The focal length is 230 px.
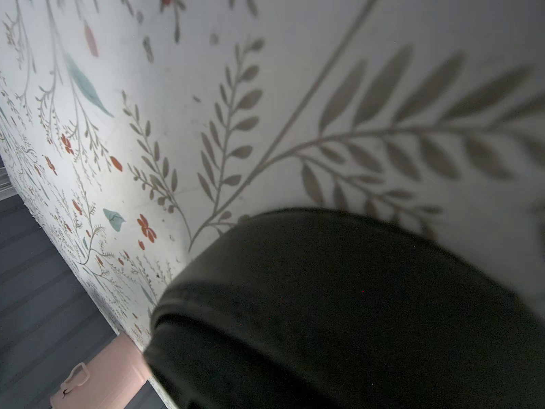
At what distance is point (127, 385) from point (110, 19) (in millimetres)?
464

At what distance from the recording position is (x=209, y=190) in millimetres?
76

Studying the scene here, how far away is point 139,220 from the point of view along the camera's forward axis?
12.0 centimetres

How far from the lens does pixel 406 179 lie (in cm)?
4.6

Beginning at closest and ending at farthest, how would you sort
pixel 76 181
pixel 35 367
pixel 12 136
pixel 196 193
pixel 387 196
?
pixel 387 196 < pixel 196 193 < pixel 76 181 < pixel 12 136 < pixel 35 367

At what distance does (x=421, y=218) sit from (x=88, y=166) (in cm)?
16.6

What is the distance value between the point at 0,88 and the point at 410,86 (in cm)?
28.3

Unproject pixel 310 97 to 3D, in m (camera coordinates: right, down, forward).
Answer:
(0.007, -0.020, 0.047)

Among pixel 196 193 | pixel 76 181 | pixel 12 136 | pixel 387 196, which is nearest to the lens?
pixel 387 196

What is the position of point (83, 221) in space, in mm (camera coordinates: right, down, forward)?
(-180, 15, 196)

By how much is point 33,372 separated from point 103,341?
119mm

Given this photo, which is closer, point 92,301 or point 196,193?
point 196,193

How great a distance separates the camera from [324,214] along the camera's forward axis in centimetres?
5.7

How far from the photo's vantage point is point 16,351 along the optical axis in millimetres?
379

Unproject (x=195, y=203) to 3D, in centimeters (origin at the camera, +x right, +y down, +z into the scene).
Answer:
(-3.0, 0.0, 8.4)

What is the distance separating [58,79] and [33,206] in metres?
0.42

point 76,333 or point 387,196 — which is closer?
point 387,196

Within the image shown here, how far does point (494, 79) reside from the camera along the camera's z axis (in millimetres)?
35

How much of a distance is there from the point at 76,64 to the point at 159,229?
7.6 cm

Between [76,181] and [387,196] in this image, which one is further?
[76,181]

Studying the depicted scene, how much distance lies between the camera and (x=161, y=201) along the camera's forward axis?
3.83 inches

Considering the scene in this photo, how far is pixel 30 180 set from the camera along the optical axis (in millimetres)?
267

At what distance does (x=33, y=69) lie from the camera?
0.358 ft
